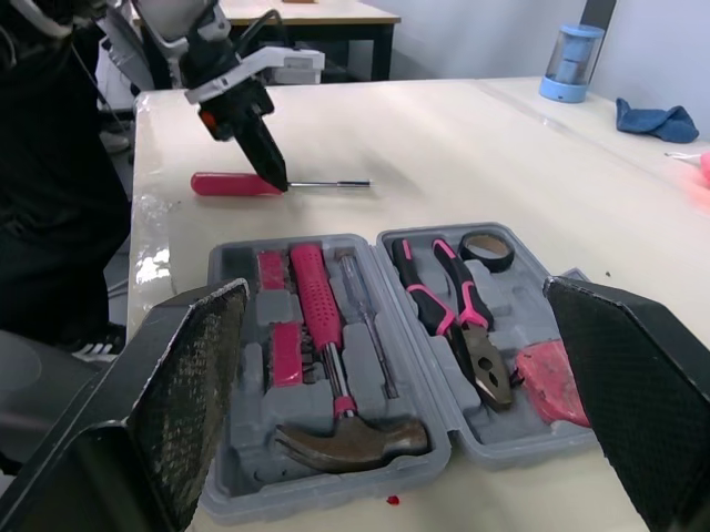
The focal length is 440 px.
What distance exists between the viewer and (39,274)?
81.0cm

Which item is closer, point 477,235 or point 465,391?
point 465,391

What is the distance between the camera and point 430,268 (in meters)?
0.33

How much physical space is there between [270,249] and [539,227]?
262 millimetres

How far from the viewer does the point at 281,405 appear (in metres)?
0.23

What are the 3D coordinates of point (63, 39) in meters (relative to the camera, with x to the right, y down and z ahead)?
(-0.219, -0.167, 0.327)

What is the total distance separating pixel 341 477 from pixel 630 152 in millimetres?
620

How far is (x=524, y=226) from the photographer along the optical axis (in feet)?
1.39

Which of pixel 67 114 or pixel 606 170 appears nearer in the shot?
pixel 606 170

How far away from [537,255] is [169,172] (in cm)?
38.3

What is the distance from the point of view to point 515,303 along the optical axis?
306 millimetres

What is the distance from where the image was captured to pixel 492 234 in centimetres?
36.6

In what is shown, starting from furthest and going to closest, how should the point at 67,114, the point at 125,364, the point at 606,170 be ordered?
the point at 67,114, the point at 606,170, the point at 125,364

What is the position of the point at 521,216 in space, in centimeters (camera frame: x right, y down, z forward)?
(16.8, -4.5, 43.5)

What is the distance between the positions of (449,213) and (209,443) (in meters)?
0.38

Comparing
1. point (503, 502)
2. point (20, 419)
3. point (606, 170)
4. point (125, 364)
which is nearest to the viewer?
point (125, 364)

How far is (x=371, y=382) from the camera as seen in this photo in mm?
243

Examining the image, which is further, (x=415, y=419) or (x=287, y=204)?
(x=287, y=204)

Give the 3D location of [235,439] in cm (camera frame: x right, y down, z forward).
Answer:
(-6.1, 9.1, 22.2)

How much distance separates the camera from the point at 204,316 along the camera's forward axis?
7.6cm

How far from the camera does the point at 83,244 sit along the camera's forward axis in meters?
0.84

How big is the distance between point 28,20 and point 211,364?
355mm

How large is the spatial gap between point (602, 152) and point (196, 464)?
670 mm
